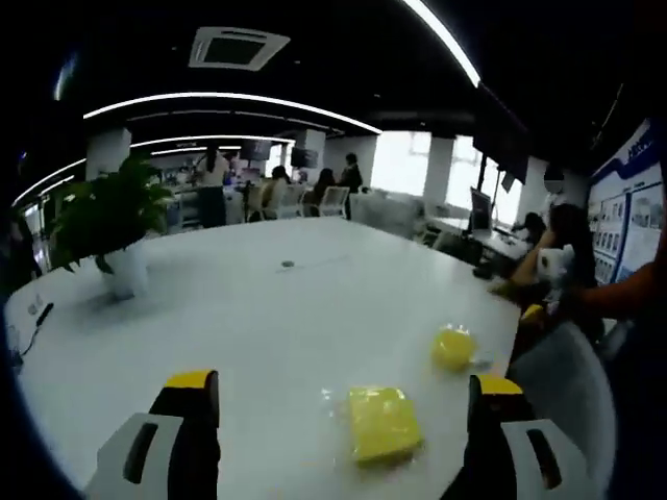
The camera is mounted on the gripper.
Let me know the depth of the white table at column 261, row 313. 398 mm
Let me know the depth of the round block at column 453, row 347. 324 mm
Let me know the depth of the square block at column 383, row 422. 192 mm
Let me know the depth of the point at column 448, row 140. 3750 mm
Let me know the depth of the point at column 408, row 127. 4159 mm
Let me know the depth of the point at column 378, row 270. 669 mm
